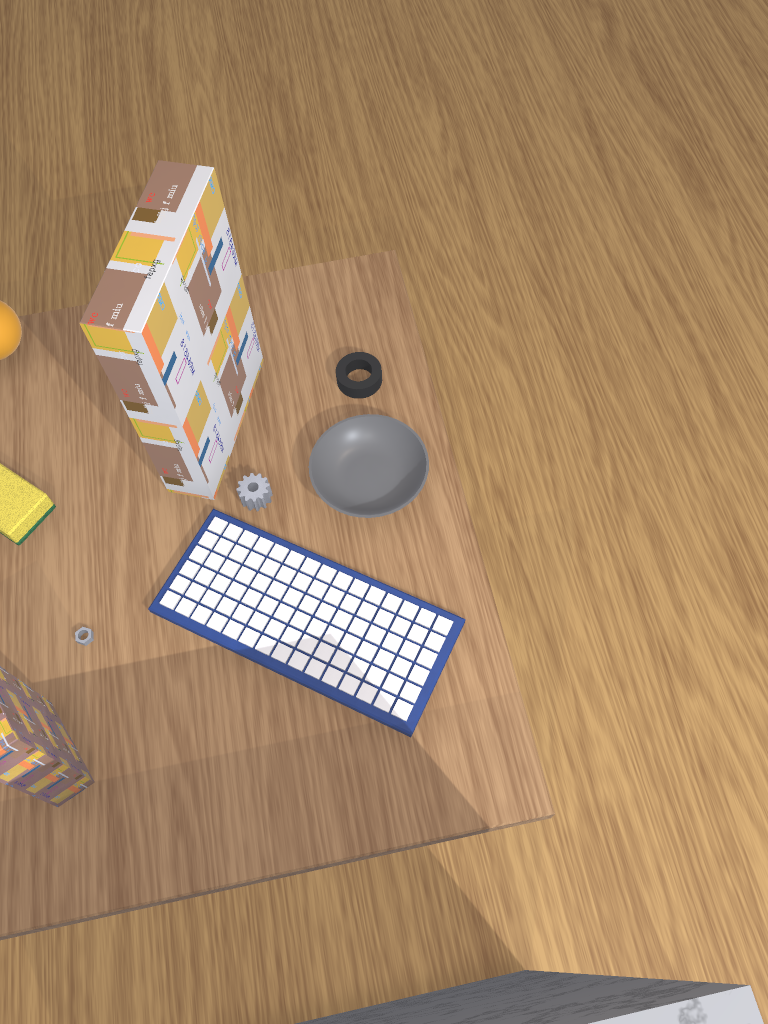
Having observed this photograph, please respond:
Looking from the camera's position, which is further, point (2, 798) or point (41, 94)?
point (41, 94)

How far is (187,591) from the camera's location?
89.2 centimetres

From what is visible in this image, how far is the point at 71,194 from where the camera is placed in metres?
2.16

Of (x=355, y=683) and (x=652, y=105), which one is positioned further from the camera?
(x=652, y=105)

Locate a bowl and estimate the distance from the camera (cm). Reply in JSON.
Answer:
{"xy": [368, 466], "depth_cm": 97.0}

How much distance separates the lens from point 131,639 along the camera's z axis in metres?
0.89

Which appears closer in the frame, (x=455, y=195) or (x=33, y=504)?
(x=33, y=504)

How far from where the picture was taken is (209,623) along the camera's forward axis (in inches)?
34.43

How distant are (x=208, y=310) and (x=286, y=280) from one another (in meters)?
0.29

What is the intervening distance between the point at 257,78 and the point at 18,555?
6.141ft

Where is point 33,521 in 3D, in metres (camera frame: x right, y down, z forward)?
(-0.384, 0.010, 0.941)

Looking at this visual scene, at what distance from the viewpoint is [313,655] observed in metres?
0.86

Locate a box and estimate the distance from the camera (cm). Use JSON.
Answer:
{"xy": [178, 328], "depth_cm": 77.8}

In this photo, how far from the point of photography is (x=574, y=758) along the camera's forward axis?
1.48m

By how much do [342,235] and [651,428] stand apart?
86.6 cm

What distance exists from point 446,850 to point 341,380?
2.736 feet

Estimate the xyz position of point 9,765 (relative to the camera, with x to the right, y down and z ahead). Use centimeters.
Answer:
(-29.9, 20.3, 68.6)

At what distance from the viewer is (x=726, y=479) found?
1719mm

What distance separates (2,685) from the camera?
2.359 feet
